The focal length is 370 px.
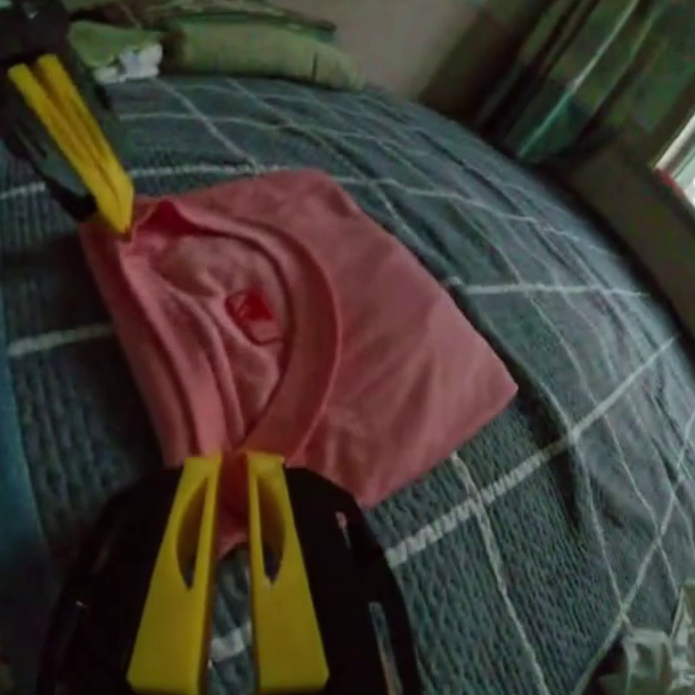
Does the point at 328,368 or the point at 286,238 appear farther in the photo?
the point at 286,238

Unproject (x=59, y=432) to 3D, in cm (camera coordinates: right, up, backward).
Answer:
(-14.3, -3.4, -14.6)

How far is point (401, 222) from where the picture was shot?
0.47 m

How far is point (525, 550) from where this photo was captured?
0.831 ft

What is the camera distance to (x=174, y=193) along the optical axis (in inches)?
12.53

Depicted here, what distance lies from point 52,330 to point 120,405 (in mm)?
72

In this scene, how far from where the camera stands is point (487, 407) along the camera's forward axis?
10.26 inches

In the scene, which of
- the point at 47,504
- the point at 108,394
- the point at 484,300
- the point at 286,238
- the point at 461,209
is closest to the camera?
the point at 47,504

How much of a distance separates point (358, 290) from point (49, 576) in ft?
0.82

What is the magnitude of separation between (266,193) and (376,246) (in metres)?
0.10

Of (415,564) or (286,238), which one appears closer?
(415,564)

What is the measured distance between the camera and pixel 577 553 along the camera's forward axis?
27.8 cm

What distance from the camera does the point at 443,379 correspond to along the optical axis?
0.813ft

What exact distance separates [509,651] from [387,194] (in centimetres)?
50.9

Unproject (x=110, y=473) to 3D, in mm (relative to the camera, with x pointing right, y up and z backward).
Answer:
(-113, -56, -147)

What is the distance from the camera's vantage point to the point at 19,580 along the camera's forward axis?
0.312 feet

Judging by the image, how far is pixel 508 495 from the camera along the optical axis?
274mm

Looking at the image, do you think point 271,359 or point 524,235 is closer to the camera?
point 271,359

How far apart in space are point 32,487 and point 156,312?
0.12m

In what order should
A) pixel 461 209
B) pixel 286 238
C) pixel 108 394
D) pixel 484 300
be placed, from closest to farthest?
pixel 108 394 < pixel 286 238 < pixel 484 300 < pixel 461 209

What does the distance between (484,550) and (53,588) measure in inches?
10.48

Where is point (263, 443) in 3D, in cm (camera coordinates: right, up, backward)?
(-4.1, -4.7, -17.9)

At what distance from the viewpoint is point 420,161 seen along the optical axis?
2.340ft
